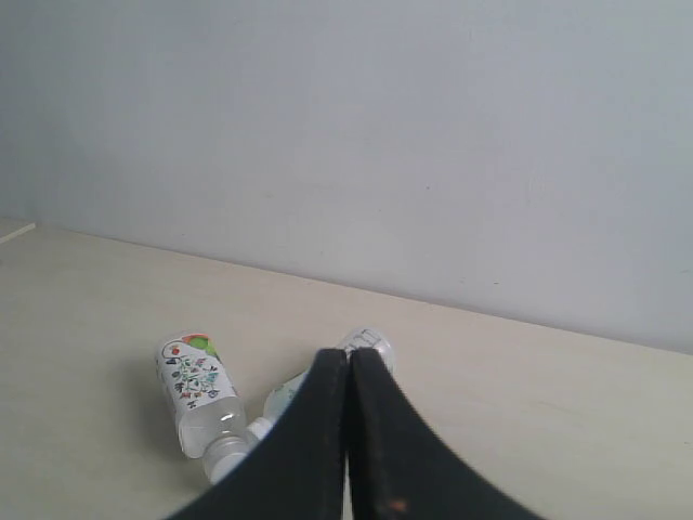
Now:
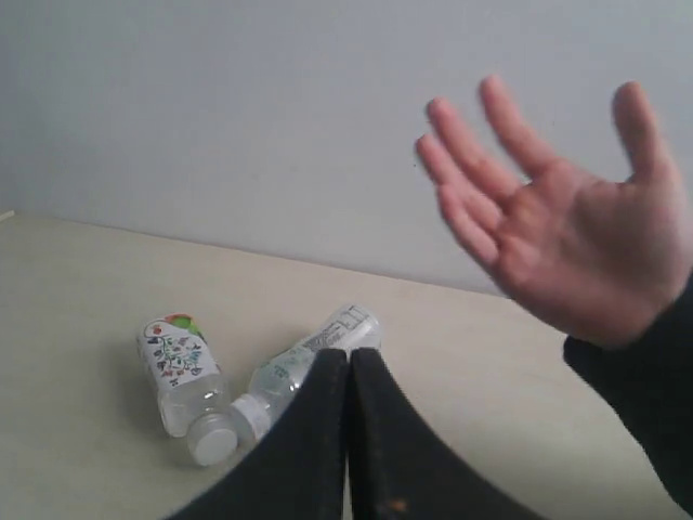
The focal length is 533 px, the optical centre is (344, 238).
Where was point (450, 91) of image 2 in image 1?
[463, 119]
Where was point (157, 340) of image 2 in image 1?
[175, 361]
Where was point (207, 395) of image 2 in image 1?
[223, 418]
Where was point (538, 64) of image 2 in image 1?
[550, 94]
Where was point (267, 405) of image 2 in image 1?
hidden
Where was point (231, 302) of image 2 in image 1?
[245, 323]
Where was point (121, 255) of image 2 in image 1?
[138, 274]
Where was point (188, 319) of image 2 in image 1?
[206, 339]
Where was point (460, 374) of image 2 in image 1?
[473, 399]
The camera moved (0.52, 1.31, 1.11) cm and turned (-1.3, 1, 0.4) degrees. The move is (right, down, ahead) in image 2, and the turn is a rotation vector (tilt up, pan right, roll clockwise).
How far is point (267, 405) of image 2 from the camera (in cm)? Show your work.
In image 1: hidden, so can't triangulate
Depth ≈ 47.7 cm
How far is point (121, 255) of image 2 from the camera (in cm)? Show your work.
In image 1: (138, 274)
Lens distortion: small
Without the rotation = (138, 274) rotated by (1.3, -1, -0.4) degrees = (128, 264)
Disparity in y = 264 - 255 = 9 px, too small to triangulate
Depth ≈ 83.8 cm
